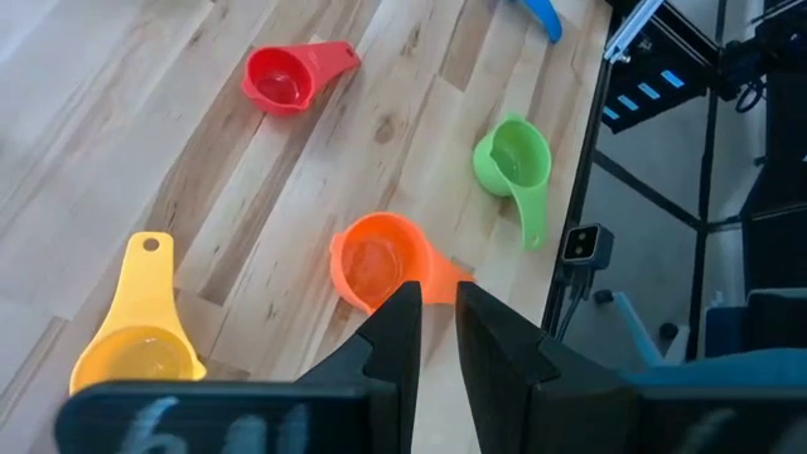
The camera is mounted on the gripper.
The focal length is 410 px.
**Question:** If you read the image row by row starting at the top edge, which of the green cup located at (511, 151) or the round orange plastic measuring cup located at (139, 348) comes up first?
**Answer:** the green cup

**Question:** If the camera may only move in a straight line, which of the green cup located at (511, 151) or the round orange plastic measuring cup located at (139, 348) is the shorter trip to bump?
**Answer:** the round orange plastic measuring cup

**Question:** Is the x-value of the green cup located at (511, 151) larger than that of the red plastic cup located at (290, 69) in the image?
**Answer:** yes

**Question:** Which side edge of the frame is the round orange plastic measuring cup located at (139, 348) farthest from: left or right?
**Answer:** right

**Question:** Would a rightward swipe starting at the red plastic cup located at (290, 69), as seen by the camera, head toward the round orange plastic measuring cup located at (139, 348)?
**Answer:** no

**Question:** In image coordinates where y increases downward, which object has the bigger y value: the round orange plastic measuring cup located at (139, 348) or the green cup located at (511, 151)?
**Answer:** the round orange plastic measuring cup

